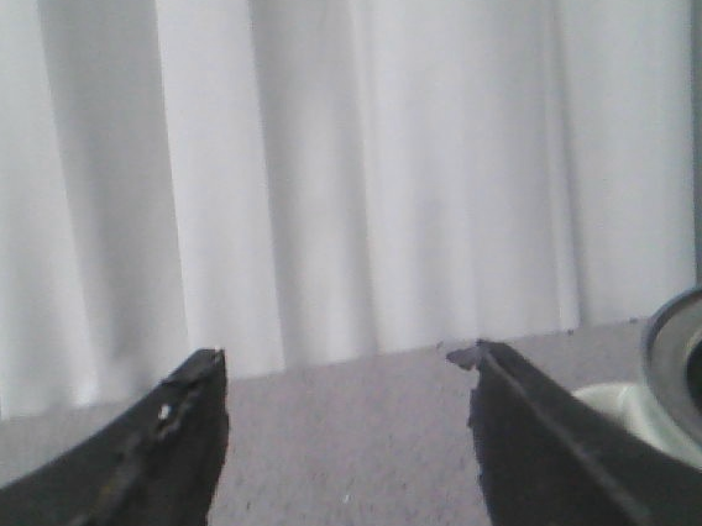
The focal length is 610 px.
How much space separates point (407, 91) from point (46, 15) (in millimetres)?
306

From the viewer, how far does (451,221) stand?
0.574 meters

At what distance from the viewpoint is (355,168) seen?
0.574 metres

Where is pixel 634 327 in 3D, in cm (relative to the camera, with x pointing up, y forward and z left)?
(-6.3, 60.1, -27.5)

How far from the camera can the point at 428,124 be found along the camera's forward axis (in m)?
0.547

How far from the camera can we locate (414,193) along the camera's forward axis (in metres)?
0.569

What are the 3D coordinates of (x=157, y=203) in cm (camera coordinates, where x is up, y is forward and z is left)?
(5.6, 56.6, 18.0)

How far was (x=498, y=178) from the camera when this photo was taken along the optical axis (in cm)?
55.8

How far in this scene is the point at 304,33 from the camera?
53.9 centimetres

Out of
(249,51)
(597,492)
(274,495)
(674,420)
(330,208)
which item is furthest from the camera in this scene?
(330,208)

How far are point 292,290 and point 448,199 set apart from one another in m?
0.174

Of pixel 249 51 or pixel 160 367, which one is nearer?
pixel 249 51

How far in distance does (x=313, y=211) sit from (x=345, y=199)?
0.033 metres

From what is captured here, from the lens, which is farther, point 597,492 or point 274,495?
point 274,495

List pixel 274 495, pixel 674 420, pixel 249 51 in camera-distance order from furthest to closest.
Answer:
pixel 249 51 → pixel 274 495 → pixel 674 420

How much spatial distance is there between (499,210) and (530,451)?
49.9 cm

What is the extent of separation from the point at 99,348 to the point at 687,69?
0.595m

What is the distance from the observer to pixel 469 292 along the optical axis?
1.960ft

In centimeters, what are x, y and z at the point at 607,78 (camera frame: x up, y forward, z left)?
(16.7, 55.0, -23.1)

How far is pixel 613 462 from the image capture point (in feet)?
0.239

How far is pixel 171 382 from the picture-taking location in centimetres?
9.7

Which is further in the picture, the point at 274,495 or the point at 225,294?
the point at 225,294

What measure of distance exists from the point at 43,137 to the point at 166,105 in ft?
0.346
